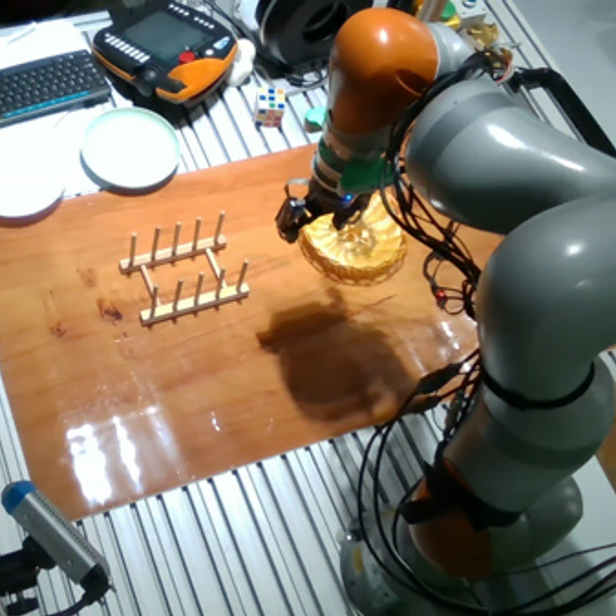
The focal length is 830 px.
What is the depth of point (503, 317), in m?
0.731
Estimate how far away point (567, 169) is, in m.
0.794
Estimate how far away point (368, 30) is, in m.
0.952
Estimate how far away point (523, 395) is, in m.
0.795
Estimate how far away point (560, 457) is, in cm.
84.5
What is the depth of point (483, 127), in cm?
82.9
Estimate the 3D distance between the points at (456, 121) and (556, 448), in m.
0.347
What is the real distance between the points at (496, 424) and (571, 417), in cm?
8.2
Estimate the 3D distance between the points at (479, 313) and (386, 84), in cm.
33.2
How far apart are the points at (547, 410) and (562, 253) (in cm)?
17.4
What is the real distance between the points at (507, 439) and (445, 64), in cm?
44.8
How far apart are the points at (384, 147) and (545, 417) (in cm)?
43.1
